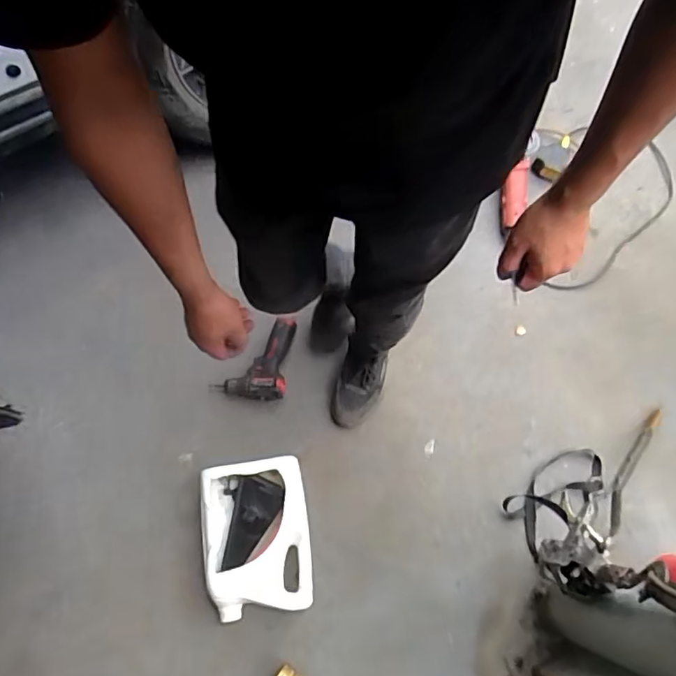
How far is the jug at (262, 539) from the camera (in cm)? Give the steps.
Opposite edges: (238, 462), (238, 620)
Physical span ≈ 33.0 cm
Apparent span = 620 − 462 = 158 px
Focal length ≈ 550 px
Depth = focal length × physical span / apparent span = 550 × 33.0 / 158 = 114.9 cm
